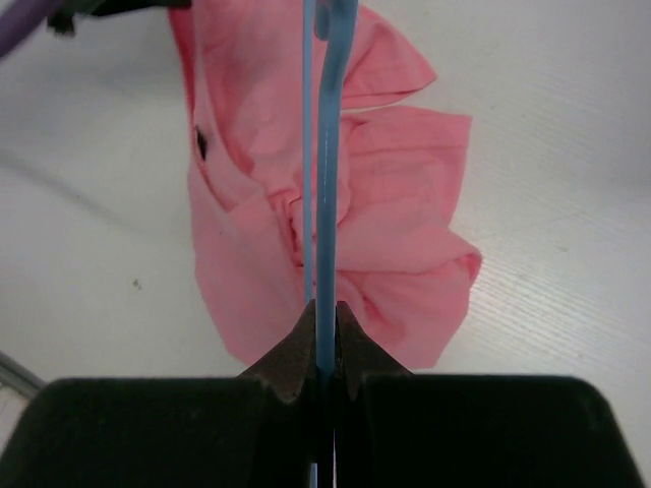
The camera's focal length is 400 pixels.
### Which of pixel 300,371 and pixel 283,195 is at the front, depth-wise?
pixel 300,371

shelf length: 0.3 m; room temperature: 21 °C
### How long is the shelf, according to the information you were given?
0.3 m

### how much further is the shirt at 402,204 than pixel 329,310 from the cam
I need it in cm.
17.0

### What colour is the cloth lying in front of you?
Pink

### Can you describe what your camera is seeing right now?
A crumpled piece of fabric lies on a pale, smooth surface. Dark gripper parts fill the bottom of the view, and a long, thin bar runs vertically through the middle, in front of the fabric. Part of another slim object reaches in at the top left corner.

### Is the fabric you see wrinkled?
Yes, the fabric is bunched up with visible folds.

